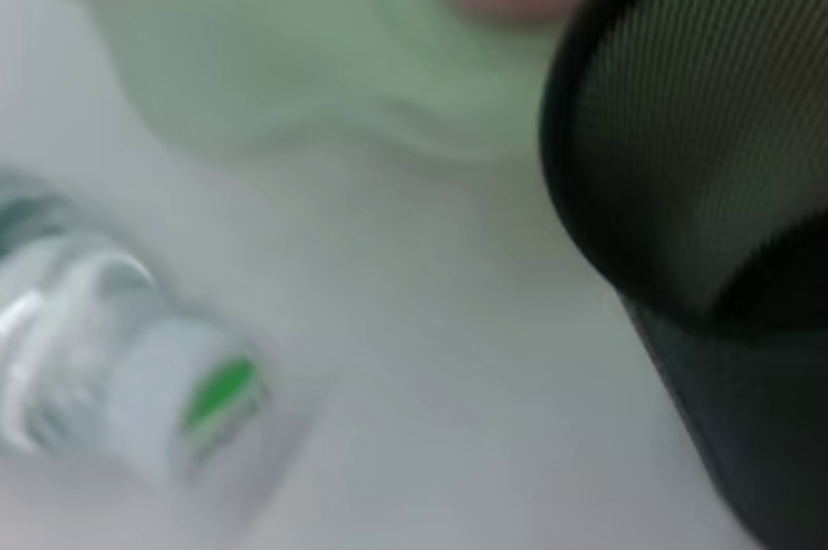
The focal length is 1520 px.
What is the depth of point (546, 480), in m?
0.310
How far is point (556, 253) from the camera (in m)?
0.341
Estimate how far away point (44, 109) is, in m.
0.419
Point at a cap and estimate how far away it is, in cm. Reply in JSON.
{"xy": [188, 382], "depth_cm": 29.9}
